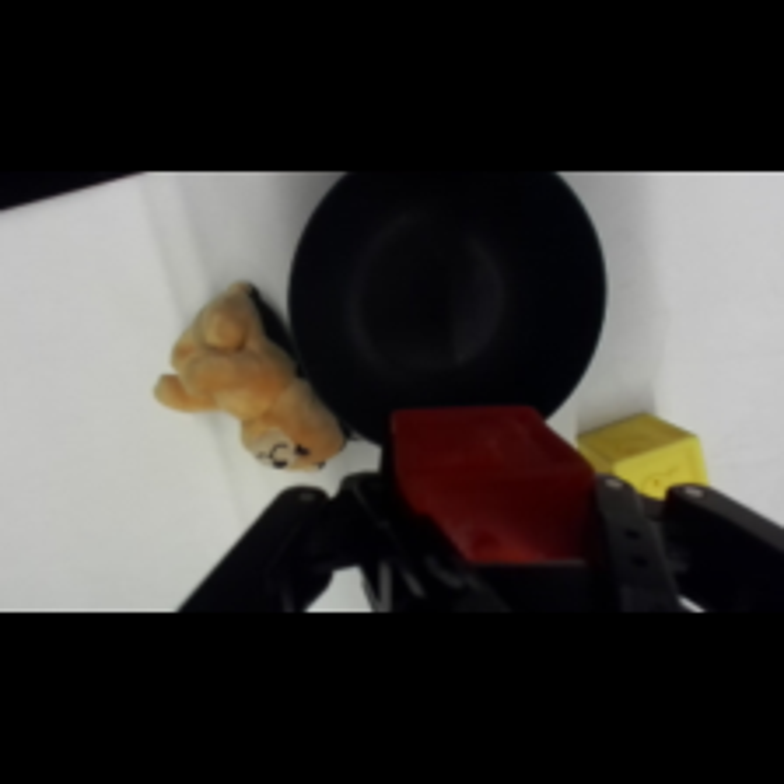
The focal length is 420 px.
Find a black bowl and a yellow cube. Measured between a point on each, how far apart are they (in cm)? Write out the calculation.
Black bowl: pixel (411, 288), depth ~ 28.9 cm
Yellow cube: pixel (656, 456), depth ~ 26.8 cm
Gap in the image plane ~ 19.1 cm
Depth gap = 28.9 - 26.8 = 2.1 cm
Distance = sqrt(gap in the image plane**2 + depth gap**2) = sqrt(19.1**2 + 2.1**2) = 19.2 cm
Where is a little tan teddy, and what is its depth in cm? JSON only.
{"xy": [225, 362], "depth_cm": 22.8}
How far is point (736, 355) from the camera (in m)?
0.305
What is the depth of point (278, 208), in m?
0.280
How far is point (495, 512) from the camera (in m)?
0.112
